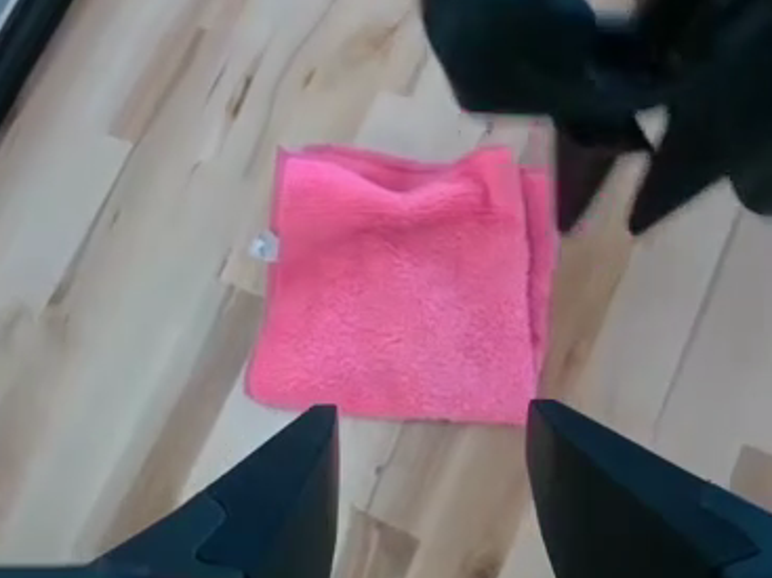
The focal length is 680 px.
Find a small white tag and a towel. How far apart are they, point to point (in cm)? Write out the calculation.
Small white tag: at (263, 251), depth ≈ 40.4 cm
Towel: at (409, 274), depth ≈ 37.4 cm
Offset in the image plane ≈ 8.5 cm
Depth offset = 40.4 - 37.4 = 3.0 cm
Total distance = √(offset in the image plane² + depth offset²) = √(8.5² + 3.0²) = 9.0 cm
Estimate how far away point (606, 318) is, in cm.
37.2
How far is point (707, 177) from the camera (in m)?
0.251
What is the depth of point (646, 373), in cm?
36.3
